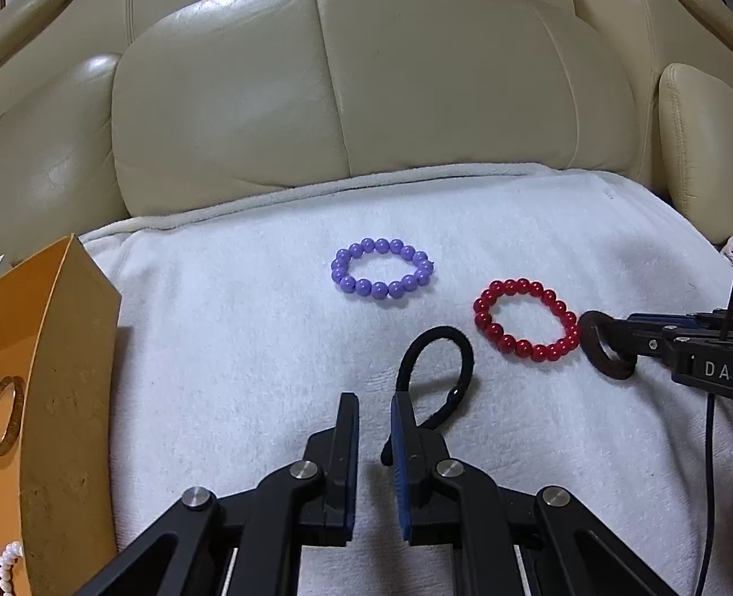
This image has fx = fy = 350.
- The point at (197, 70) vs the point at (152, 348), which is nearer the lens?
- The point at (152, 348).
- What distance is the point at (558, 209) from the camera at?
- 264 millimeters.
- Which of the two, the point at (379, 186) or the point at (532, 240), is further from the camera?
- The point at (379, 186).
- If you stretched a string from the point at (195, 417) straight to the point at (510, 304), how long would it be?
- 180 millimeters.
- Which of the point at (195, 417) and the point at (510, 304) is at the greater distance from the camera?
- The point at (510, 304).
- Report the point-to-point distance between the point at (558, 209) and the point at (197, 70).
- 359 millimeters.
